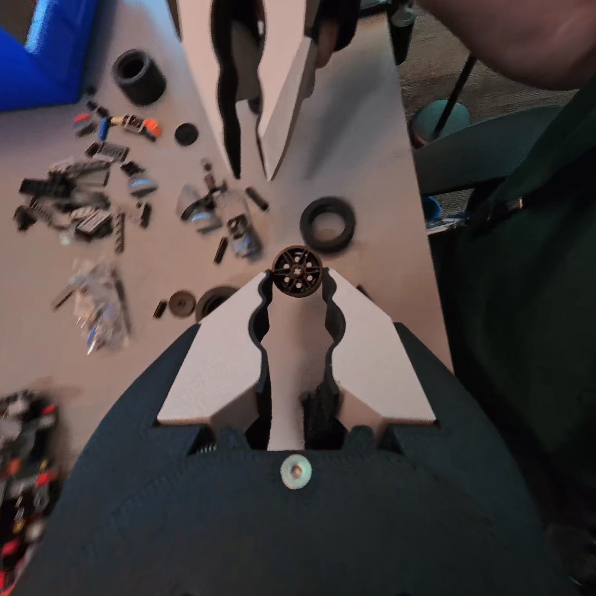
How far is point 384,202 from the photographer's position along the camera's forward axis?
203 mm

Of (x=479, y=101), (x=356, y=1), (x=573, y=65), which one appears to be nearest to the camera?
(x=356, y=1)

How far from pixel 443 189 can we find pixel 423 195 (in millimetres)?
26

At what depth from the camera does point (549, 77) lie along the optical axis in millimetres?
222

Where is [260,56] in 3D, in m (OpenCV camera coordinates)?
(-0.018, -0.114, 0.119)

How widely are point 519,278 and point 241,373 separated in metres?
0.24

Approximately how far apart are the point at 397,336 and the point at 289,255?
83 mm

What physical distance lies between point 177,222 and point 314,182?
0.427 ft

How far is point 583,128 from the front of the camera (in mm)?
176

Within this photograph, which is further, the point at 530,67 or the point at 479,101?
the point at 479,101

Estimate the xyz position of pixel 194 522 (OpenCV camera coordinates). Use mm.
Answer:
(-18, 38, 43)

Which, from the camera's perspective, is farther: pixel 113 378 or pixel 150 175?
pixel 150 175

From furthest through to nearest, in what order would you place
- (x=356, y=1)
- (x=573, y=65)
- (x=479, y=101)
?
(x=479, y=101) > (x=573, y=65) > (x=356, y=1)

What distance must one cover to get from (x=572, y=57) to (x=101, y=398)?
48.1 centimetres

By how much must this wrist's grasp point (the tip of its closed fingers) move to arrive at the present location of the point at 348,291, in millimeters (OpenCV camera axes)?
(22, 13, -41)

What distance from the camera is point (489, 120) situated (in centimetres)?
36.0

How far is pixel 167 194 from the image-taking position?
23.7 cm

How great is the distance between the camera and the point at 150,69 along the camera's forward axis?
24.2 cm

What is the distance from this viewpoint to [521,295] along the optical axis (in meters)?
0.20

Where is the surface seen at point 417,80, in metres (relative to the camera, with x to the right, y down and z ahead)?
(0.523, -0.948, 1.089)

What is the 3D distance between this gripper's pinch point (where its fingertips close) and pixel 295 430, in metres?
0.12

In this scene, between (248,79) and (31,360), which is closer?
(248,79)

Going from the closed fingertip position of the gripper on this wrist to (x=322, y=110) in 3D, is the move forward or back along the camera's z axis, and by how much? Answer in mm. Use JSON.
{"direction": "forward", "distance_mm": 76}

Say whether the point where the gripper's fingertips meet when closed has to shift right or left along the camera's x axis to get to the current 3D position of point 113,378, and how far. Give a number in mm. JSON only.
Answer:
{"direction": "left", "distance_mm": 157}

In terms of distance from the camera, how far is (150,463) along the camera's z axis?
5.4 cm

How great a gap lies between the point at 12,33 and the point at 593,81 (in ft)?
1.72

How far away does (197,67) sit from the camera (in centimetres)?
13.0
